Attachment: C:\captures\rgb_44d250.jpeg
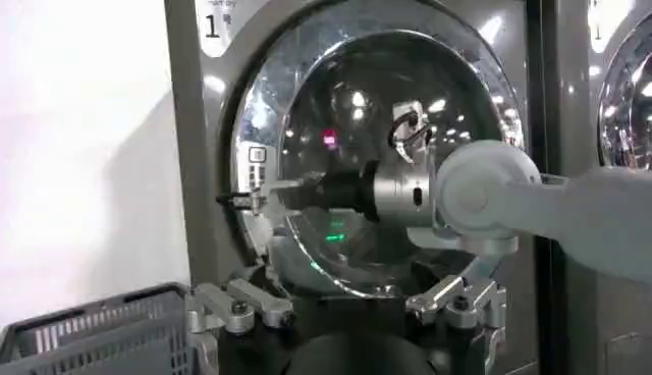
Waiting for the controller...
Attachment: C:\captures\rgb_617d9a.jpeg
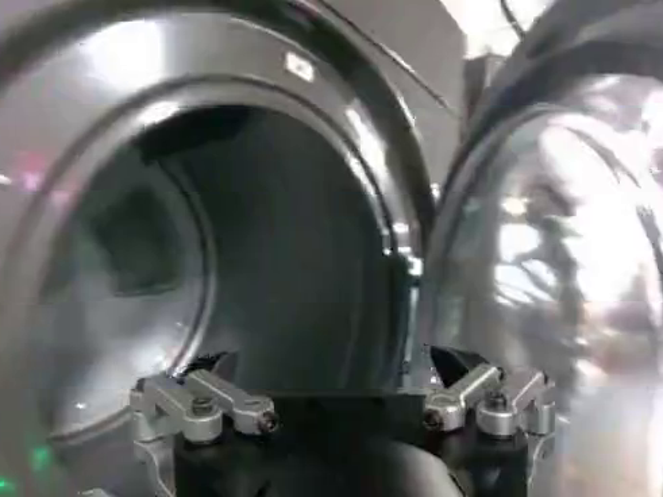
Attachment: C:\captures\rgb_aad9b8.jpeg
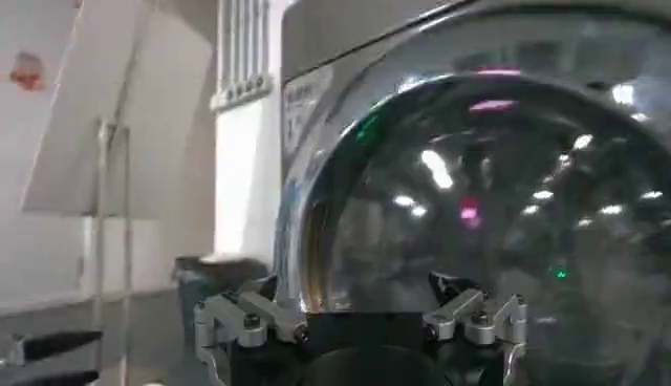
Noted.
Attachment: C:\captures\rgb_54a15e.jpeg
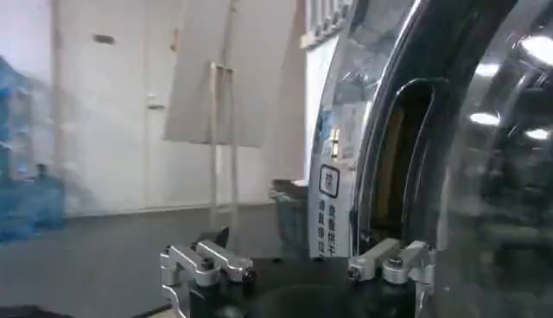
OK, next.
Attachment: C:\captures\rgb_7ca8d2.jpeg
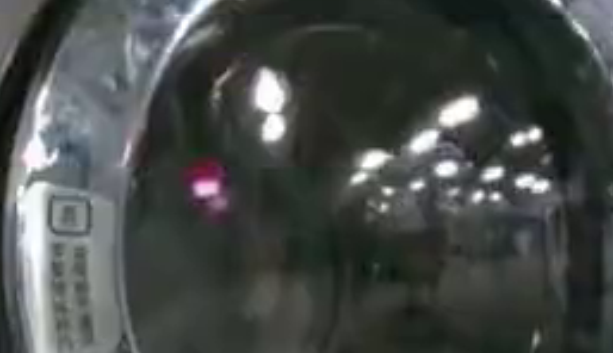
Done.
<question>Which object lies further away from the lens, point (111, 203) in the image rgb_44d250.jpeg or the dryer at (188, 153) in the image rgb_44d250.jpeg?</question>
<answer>point (111, 203) in the image rgb_44d250.jpeg</answer>
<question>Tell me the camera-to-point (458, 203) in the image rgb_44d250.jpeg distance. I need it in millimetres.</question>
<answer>324</answer>
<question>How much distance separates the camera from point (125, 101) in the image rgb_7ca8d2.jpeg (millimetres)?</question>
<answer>481</answer>
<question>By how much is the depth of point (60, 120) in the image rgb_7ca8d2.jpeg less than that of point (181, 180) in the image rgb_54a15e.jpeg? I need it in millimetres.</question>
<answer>2535</answer>
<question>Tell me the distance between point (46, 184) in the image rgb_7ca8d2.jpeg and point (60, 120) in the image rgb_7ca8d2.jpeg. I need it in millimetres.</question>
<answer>41</answer>
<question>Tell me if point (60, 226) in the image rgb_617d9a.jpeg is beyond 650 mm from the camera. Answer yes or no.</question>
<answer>No</answer>
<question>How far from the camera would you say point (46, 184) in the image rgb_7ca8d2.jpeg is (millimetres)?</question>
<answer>445</answer>
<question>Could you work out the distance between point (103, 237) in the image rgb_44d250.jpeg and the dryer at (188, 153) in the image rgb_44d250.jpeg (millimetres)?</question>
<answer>823</answer>
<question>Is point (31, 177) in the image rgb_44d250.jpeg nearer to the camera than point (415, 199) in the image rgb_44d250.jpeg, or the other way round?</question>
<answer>point (415, 199) in the image rgb_44d250.jpeg</answer>
